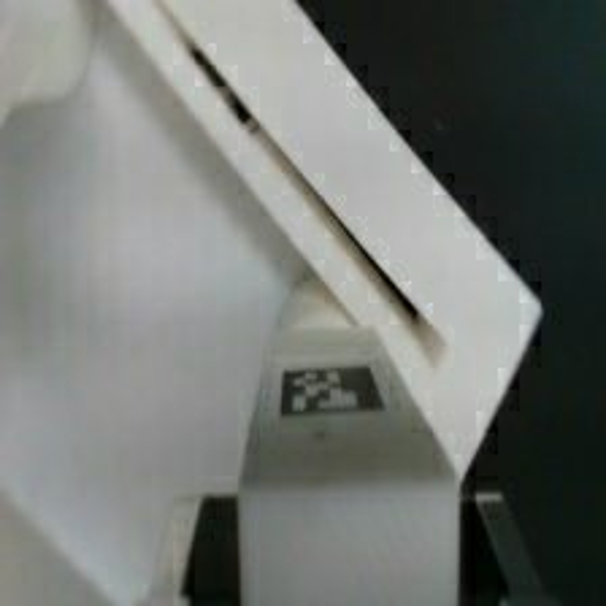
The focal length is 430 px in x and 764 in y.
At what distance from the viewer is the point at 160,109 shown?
14.7cm

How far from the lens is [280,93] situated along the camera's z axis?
4.75 inches

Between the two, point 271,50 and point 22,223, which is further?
point 22,223

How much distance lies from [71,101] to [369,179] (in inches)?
4.09

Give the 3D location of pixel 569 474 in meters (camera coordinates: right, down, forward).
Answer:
(0.102, 0.039, 0.167)

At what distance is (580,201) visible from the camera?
0.150 meters

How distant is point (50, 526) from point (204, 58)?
13.3cm

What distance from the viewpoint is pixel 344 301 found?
0.130 metres

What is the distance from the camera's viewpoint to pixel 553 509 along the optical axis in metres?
0.170

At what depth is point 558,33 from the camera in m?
0.142

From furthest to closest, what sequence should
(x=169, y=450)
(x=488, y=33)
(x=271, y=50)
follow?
(x=169, y=450) → (x=488, y=33) → (x=271, y=50)

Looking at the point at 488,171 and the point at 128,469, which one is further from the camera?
the point at 128,469

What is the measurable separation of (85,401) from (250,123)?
98mm

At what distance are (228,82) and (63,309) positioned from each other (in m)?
0.089

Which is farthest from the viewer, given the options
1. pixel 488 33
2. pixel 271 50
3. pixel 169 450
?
pixel 169 450

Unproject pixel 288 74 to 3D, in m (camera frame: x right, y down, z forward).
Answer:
(-0.005, -0.035, 0.120)

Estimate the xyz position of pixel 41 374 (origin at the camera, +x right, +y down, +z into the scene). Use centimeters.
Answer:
(-10.3, 1.7, 16.7)

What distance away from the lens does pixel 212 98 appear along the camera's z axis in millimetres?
119

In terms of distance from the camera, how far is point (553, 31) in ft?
0.465

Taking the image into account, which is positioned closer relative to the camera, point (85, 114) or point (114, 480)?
point (85, 114)

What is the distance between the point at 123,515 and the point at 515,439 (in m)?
0.157

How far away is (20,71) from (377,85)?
107mm

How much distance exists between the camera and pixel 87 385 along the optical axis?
16.7cm
